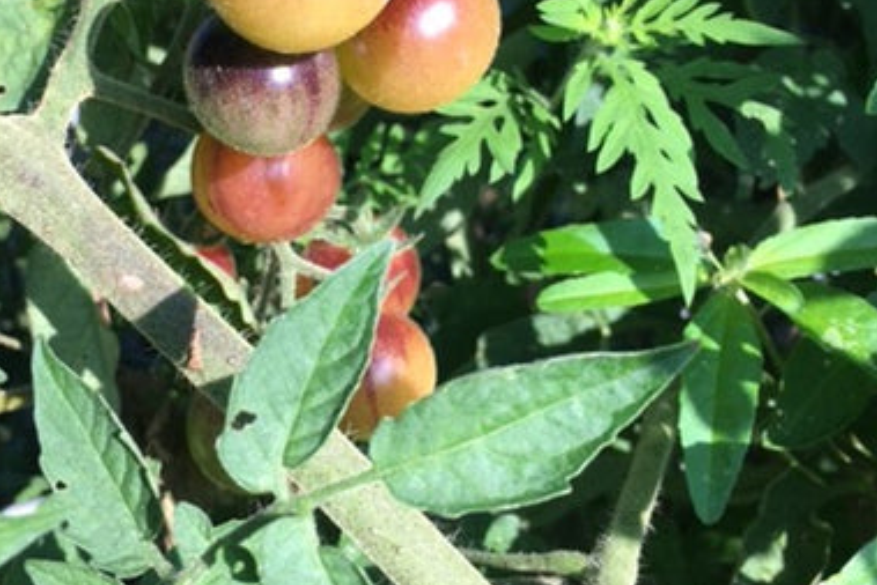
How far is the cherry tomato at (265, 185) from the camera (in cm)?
19.5
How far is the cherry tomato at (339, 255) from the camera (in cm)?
22.1
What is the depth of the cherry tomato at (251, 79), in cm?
18.0
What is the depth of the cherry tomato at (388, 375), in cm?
20.4
